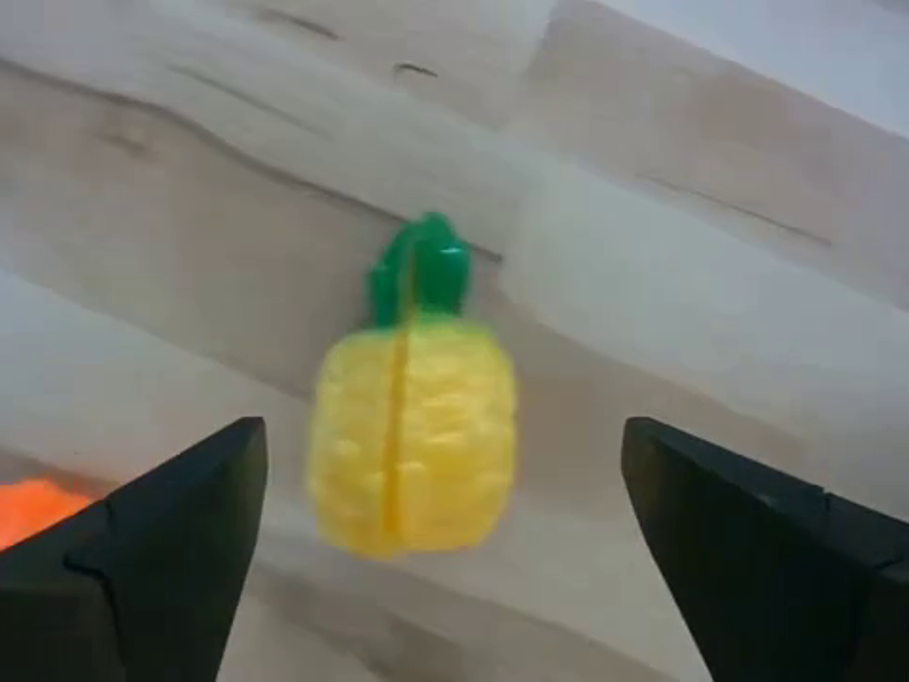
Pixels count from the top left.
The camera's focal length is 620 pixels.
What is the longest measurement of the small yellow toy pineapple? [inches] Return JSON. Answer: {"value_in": 3.0}
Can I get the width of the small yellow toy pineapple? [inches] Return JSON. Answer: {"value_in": 1.7}
